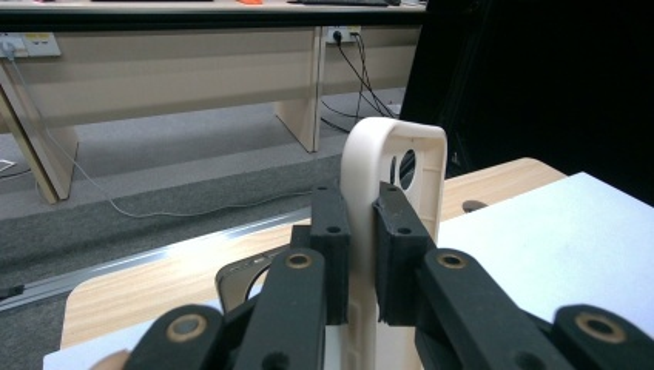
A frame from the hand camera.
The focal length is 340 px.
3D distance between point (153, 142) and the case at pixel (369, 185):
205.6 cm
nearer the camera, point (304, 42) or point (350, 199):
point (350, 199)
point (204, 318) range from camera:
5.8 cm
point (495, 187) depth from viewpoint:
58.5 cm
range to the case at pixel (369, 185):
9.4 cm
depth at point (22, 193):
145.5 cm
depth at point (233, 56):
143.1 cm
